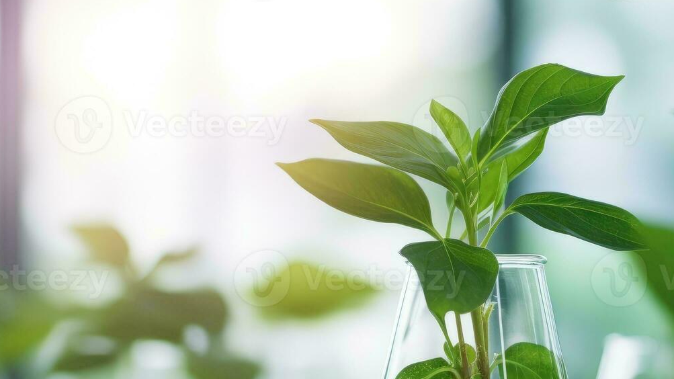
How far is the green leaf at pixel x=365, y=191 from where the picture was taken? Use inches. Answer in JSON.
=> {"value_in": 17.2}
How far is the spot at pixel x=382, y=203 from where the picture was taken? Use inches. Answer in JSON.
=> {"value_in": 17.4}
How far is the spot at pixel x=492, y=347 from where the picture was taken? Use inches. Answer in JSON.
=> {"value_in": 17.5}
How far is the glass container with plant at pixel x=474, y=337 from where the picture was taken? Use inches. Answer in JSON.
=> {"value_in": 17.5}
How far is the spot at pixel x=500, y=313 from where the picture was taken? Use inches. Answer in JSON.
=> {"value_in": 17.7}
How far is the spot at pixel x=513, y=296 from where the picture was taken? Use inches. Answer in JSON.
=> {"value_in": 18.0}
